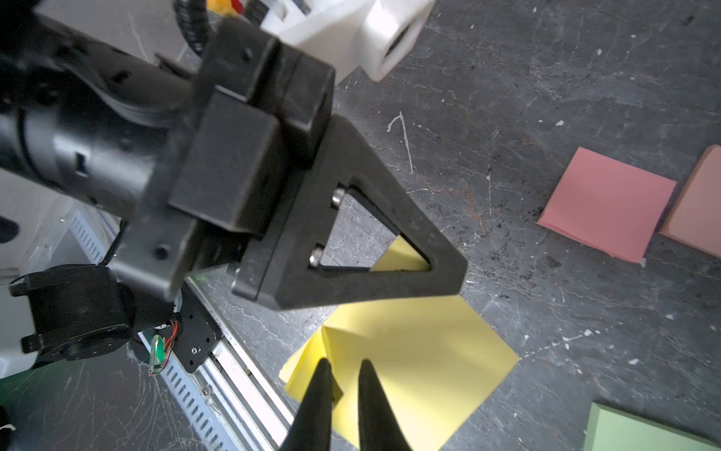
If horizontal pixel positions are counted from the image's right edge, is the pink page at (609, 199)'s value larger or smaller than the gripper's?
=> smaller
Is it false that the pink page sits left of the photo's centre?
=> yes
